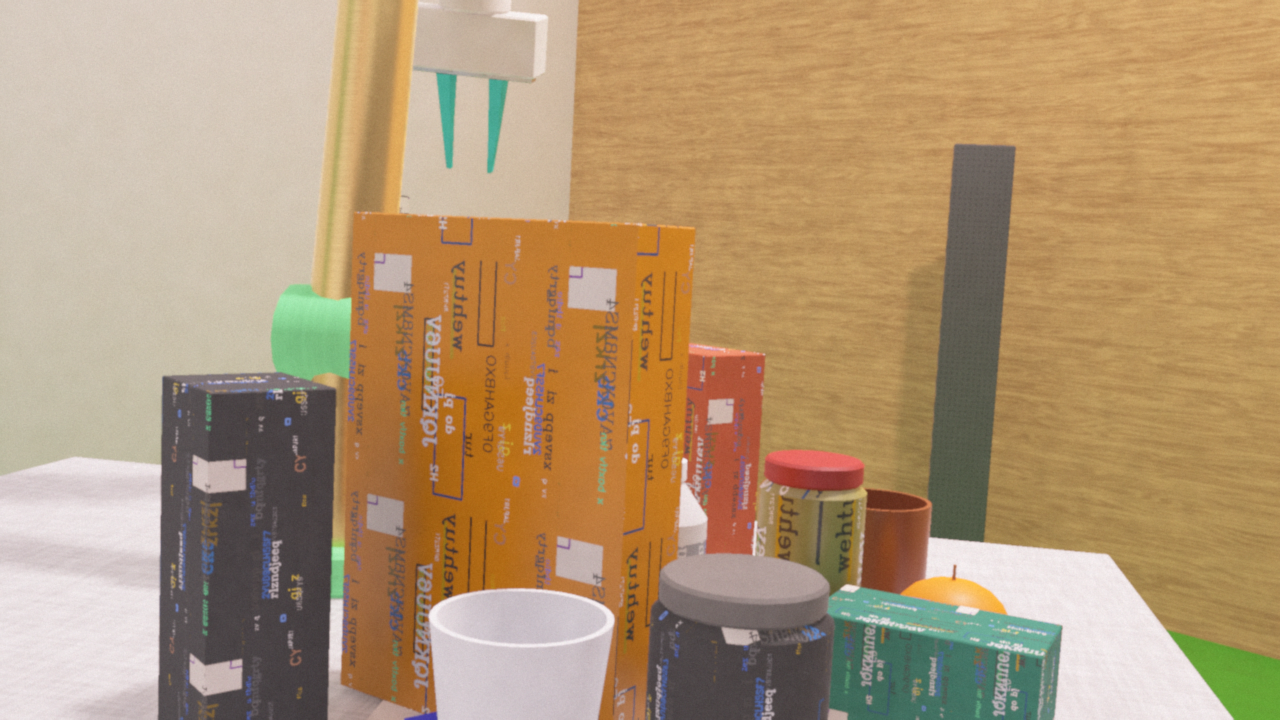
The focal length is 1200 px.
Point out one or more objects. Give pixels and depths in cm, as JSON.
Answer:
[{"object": "jar", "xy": [739, 641], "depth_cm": 54.3}]

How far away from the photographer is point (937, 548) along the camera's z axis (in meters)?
1.170

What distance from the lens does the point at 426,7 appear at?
1152 millimetres

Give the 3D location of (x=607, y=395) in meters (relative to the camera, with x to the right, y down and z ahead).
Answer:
(-0.017, 0.018, 0.612)

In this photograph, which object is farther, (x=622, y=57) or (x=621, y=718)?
(x=622, y=57)

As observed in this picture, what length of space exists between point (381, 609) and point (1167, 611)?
2888mm

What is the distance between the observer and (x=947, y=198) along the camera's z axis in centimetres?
354.8

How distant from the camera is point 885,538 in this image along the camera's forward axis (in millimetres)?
850

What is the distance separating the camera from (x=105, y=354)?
360.6cm

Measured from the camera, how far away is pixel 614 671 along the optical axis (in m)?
0.619

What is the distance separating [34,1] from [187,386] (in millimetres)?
3293

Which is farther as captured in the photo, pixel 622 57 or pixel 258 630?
pixel 622 57

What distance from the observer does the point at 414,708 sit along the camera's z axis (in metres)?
0.701

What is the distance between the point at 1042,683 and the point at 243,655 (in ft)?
1.367

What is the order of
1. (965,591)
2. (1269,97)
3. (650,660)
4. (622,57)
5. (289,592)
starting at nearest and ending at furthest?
(650,660) → (289,592) → (965,591) → (1269,97) → (622,57)

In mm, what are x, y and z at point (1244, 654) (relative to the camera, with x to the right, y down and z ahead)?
(1482, 722, 2950)

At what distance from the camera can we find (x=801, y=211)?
3.943 m

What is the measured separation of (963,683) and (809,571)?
0.130m
